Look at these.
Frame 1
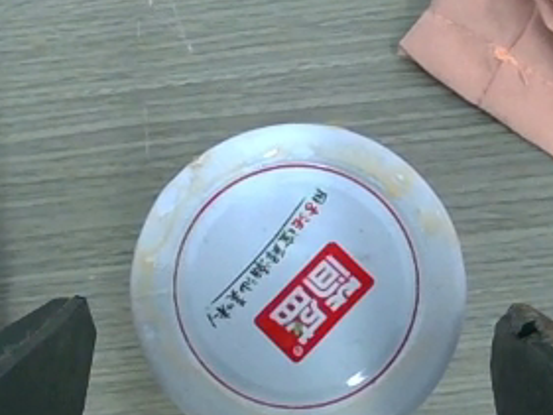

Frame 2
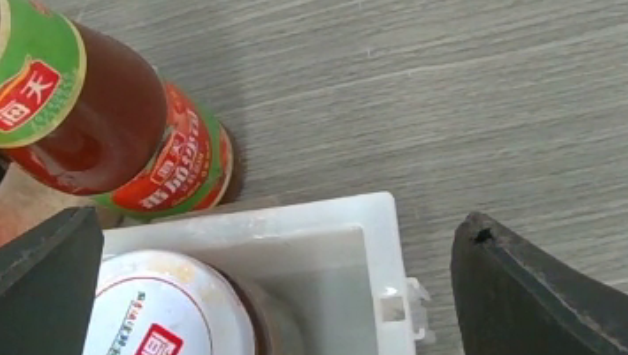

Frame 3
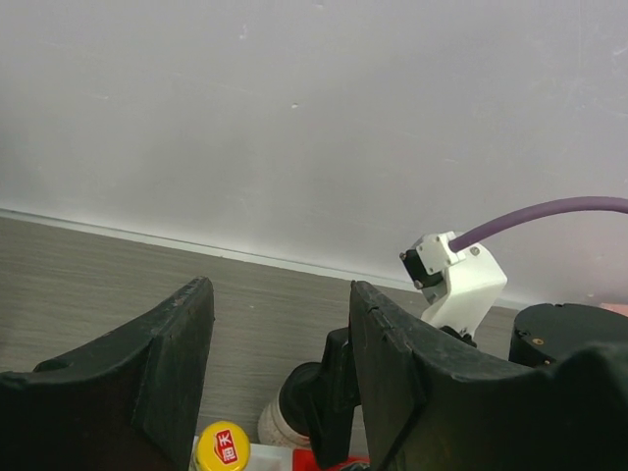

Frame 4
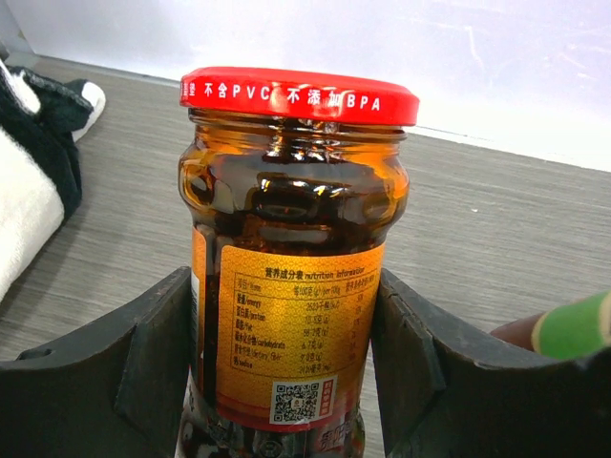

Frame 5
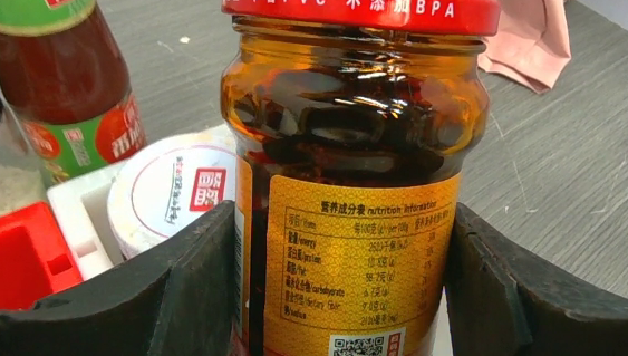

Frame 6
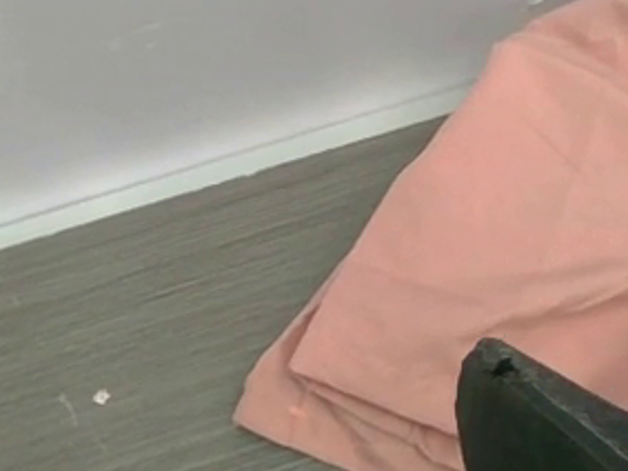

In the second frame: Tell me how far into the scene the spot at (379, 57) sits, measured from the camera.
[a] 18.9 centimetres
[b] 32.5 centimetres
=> b
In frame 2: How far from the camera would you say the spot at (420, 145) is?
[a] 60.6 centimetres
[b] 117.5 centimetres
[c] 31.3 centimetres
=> c
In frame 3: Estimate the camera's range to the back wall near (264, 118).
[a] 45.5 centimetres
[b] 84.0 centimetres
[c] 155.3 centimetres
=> a
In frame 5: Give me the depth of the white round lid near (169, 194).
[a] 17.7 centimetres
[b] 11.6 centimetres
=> a
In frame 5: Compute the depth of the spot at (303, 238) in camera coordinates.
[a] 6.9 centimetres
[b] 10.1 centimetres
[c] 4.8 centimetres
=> b
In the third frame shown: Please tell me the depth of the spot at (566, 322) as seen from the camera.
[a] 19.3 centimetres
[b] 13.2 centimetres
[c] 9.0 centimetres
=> a
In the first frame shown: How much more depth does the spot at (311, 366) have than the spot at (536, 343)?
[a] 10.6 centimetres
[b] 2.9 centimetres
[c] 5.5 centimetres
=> b
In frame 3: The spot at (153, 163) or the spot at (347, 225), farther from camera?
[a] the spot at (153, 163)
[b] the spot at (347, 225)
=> b
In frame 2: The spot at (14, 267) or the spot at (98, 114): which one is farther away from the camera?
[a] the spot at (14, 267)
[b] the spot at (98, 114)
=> b
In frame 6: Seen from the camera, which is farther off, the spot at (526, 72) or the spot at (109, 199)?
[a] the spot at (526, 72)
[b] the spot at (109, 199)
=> b
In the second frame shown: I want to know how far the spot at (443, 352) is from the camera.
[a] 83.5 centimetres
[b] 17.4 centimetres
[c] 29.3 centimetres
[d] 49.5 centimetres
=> c
